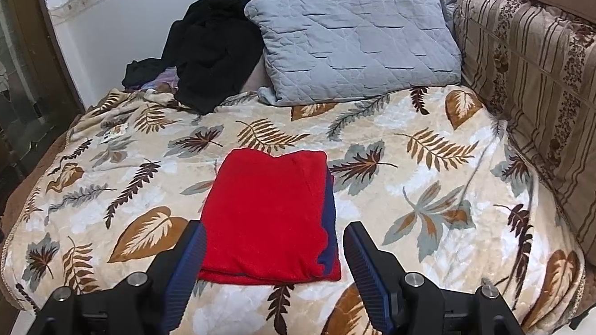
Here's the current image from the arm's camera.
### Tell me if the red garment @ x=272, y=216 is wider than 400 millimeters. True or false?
false

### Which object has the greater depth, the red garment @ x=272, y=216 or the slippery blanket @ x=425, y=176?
slippery blanket

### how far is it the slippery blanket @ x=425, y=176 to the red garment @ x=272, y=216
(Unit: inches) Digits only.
11.4

